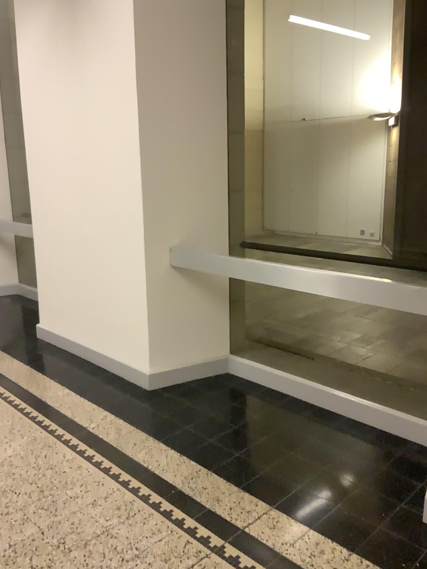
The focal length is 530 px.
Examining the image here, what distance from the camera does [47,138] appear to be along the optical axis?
161 inches

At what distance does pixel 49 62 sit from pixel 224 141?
150cm

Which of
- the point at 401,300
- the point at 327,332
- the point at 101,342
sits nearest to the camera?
the point at 401,300

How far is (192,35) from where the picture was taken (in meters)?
3.27

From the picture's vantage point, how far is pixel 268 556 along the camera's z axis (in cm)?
206

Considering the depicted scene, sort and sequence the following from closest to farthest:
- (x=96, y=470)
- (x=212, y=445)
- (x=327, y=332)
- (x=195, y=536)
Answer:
(x=195, y=536) < (x=96, y=470) < (x=212, y=445) < (x=327, y=332)

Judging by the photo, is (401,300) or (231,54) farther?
(231,54)

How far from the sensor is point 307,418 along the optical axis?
312 centimetres

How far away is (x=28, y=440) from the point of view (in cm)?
294

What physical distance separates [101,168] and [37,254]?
47.6 inches

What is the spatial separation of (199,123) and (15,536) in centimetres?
253

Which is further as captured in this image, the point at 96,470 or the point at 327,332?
the point at 327,332

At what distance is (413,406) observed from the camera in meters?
3.02

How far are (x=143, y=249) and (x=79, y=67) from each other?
1372mm

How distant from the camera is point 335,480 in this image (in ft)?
8.31

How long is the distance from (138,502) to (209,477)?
362 millimetres

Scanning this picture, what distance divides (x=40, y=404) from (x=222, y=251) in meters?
1.55

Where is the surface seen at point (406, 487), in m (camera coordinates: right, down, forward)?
(0.89, 0.94, 2.46)

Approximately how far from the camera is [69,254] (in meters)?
4.13

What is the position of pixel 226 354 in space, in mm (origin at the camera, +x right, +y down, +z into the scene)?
(99, 517, 3887)

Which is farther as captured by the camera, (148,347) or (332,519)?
(148,347)

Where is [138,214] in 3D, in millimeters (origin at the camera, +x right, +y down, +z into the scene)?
(-481, -447, 3350)

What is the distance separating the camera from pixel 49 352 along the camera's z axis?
436cm
